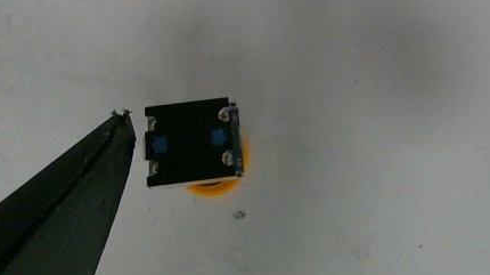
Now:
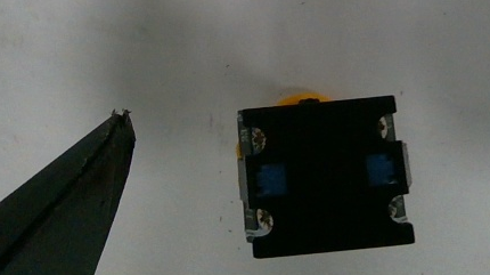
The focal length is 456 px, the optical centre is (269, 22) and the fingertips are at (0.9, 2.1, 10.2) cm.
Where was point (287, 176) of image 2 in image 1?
[167, 142]
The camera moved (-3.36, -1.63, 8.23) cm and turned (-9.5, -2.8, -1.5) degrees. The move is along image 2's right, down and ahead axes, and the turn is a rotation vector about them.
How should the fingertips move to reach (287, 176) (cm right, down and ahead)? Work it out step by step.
Match in image 1: (167, 142)
Lens distortion: small
Without the rotation = (167, 142) rotated by (9.5, 2.8, 1.5) degrees = (191, 61)
Parallax in y = 61 - 176 = -115 px
Pixels from centre = 61 - 22 = 39 px
Depth = (focal length * move down - pixels from centre * move ahead) / parallax = (456 * (-1.63) - 39 * 8.23) / (-115) = (-743.28 - 320.97) / (-115) = -1064.25 / (-115) = 9.3 cm
Right of the camera = (x - centre x) * depth / focal length = (287 - 269) * 9.3 / 456 = 0.4 cm
Down from the camera = (y - centre y) * depth / focal length = (176 - 22) * 9.3 / 456 = 3.1 cm
From the fingertips = (right, down, depth) - fingertips = (0.4, 3.1, 9.3) - (0.9, 2.1, 10.2) = (-0.5, 1.0, -0.9) cm
Between the fingers? yes
